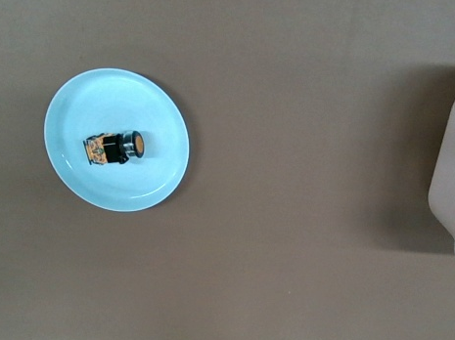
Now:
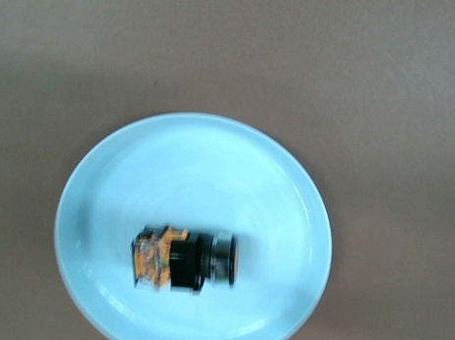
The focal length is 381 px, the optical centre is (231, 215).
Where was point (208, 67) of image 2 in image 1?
[105, 44]
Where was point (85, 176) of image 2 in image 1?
[55, 111]
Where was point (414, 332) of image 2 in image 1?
[253, 177]
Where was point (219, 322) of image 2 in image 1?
[143, 187]
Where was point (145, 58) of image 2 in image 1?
[73, 44]
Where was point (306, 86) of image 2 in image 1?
[156, 45]
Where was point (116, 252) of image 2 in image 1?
[78, 149]
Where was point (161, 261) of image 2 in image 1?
[100, 149]
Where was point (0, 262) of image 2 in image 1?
[20, 170]
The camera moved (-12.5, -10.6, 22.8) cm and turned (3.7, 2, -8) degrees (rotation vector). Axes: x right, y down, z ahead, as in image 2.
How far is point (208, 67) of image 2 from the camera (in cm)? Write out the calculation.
Match in image 1: (105, 44)
Lens distortion: small
With the camera's turn undone = (105, 44) rotated by (-3.7, -2, 8) degrees = (117, 55)
Parallax in x = 117 - 208 = -91 px
Pixels from centre = 117 - 231 = -114 px
Depth = (focal length * move right - pixels from centre * move ahead) / parallax = (381 * (-12.5) - (-114) * 22.8) / (-91) = (-4762.5 - (-2599.2)) / (-91) = -2163.3 / (-91) = 23.8 cm
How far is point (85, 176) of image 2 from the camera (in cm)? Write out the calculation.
Match in image 1: (55, 111)
Lens distortion: small
With the camera's turn undone = (55, 111) rotated by (-3.7, -2, 8) degrees = (56, 111)
Parallax in y = 111 - 176 = -65 px
Pixels from centre = 111 - 215 = -104 px
Depth = (focal length * move down - pixels from centre * move ahead) / parallax = (381 * (-10.6) - (-104) * 22.8) / (-65) = (-4038.6 - (-2371.2)) / (-65) = -1667.4 / (-65) = 25.7 cm
